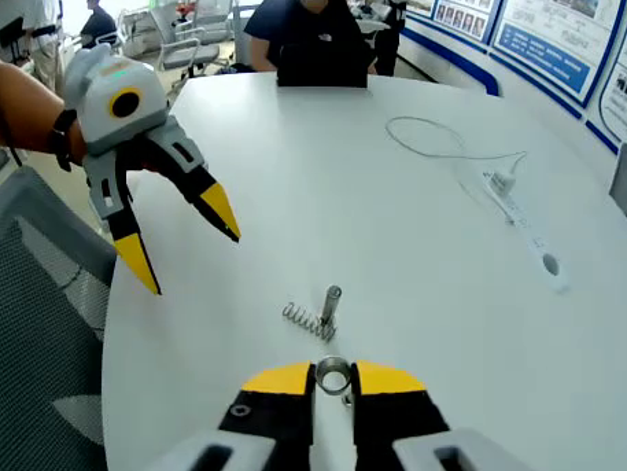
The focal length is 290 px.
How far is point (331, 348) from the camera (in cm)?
25.0
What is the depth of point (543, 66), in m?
1.626
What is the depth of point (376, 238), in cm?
34.8
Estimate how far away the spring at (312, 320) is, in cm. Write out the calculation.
Real size ≈ 5.4 cm
Endpoints: (285, 305), (334, 333)
Size in pixels = √((334 − 285)² + (333 − 305)²) = 56 px
Depth = focal length × real size / size in pixels = 290 × 5.4 / 56 = 28.0 cm
